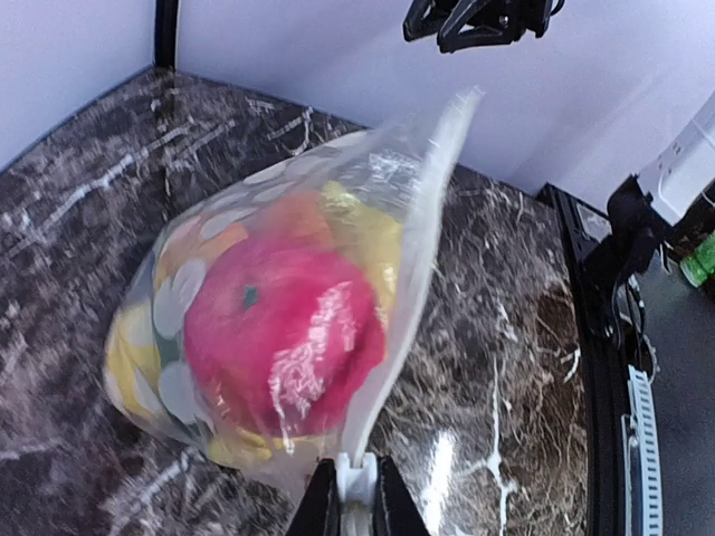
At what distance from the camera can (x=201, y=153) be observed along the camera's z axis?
1.351ft

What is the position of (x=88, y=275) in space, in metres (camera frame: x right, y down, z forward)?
(-0.224, 0.005, 0.279)

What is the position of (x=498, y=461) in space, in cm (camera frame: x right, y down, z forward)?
(12.3, 15.8, 27.1)

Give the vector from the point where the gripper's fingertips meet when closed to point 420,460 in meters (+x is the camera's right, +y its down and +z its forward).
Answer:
(0.052, 0.089, 0.167)

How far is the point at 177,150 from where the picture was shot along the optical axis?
1.331 ft

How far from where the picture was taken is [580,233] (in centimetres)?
50.8

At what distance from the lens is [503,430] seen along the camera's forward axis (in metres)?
0.290

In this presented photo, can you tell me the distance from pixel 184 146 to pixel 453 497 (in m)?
0.450

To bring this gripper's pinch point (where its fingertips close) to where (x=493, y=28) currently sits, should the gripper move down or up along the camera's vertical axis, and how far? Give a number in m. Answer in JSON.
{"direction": "up", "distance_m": 0.223}

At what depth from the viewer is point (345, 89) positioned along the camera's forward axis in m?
0.576

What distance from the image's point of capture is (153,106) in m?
0.452

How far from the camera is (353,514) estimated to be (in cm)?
7.7

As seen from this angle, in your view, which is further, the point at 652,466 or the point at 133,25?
the point at 133,25

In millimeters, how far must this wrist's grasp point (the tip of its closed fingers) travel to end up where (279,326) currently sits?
45

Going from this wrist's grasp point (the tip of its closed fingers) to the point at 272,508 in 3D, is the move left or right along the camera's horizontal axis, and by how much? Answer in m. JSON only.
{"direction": "left", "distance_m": 0.052}

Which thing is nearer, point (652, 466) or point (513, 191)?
point (652, 466)

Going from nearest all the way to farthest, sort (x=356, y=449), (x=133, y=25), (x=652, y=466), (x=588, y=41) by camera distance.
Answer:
(x=356, y=449) → (x=652, y=466) → (x=588, y=41) → (x=133, y=25)

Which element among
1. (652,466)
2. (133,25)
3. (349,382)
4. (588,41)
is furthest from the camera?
(133,25)

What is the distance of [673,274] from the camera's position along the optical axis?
0.553m

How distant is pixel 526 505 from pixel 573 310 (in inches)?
9.82

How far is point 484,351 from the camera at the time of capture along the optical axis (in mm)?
338

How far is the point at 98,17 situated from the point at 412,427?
63.9 centimetres

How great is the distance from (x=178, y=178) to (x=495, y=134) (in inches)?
18.86

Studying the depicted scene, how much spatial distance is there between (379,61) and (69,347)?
0.545m

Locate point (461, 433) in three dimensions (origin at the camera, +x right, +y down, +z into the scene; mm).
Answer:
(92, 132, 281)

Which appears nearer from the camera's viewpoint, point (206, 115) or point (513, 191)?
point (206, 115)

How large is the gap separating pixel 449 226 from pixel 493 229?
0.220 feet
